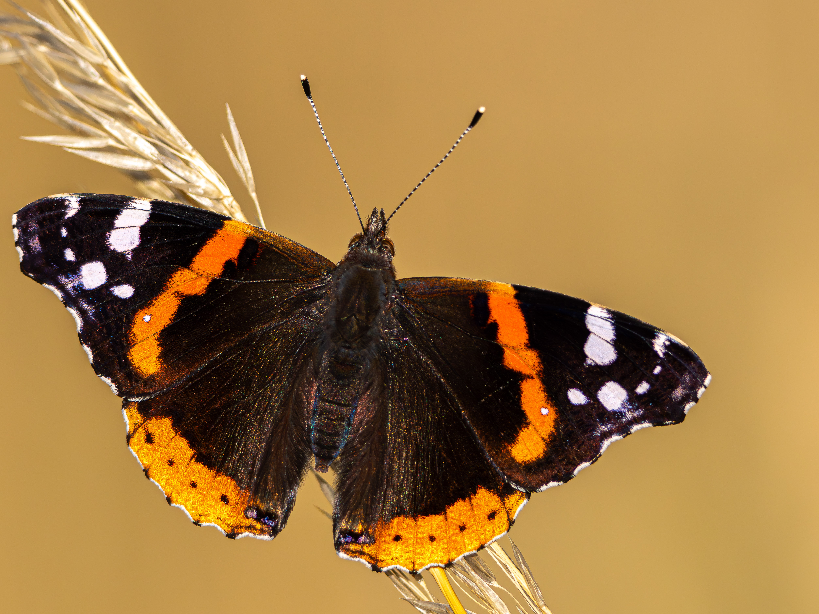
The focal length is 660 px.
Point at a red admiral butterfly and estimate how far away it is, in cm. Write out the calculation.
Location: (344, 375)
Endpoints: (22, 270), (676, 422)
Apparent size = √((676 − 22)² + (422 − 270)²) = 671 px
Actual size ≈ 5.6 cm
Distance from the camera = focal length × actual size ÷ apparent size = 660 × 5.6 ÷ 671 = 5.5 cm
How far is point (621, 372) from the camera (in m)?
0.052
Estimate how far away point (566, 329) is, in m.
0.054
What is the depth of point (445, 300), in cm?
5.9
